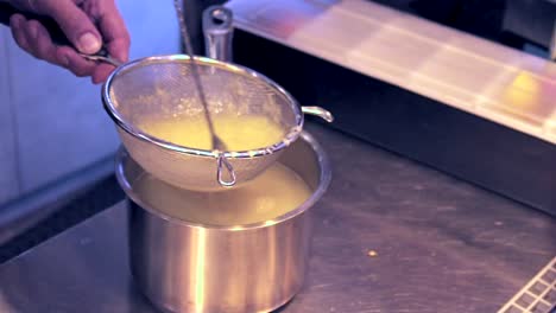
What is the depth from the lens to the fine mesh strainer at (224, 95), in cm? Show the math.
Edges: (117, 67), (332, 121)
Actual size parallel to the image plane ≈ 20.8 cm
Size in pixels = √((332 − 117)² + (121 − 67)²) = 222 px
Focal length ≈ 1300 px
Depth = focal length × actual size ÷ size in pixels = 1300 × 20.8 ÷ 222 = 121.8 cm
